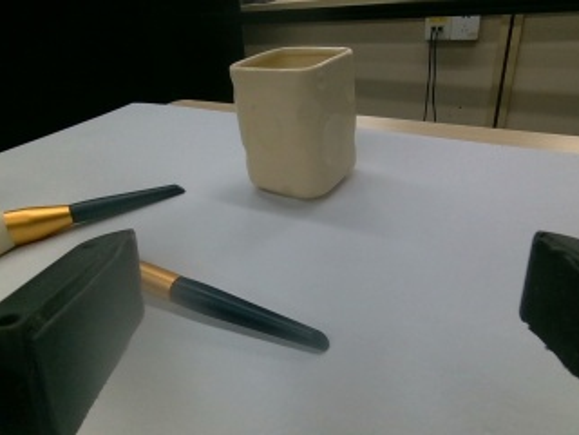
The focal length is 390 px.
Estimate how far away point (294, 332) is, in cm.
20.6
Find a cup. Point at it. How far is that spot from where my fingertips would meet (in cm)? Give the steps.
Where the fingertips would meet: pixel (325, 239), depth ≈ 11.2 cm
Cup: pixel (294, 80), depth ≈ 27.5 cm
Forward = object depth − fingertip depth = 27.5 − 11.2 = 16.3 cm
Right of the fingertips ≈ -0.9 cm
Down from the fingertips ≈ -10.1 cm
Straight-line distance = √(forward² + right² + down²) = √(16.3² + (-0.9)² + (-10.1)²) = 19.2 cm
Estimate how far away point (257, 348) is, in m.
0.208
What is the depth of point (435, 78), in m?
1.406
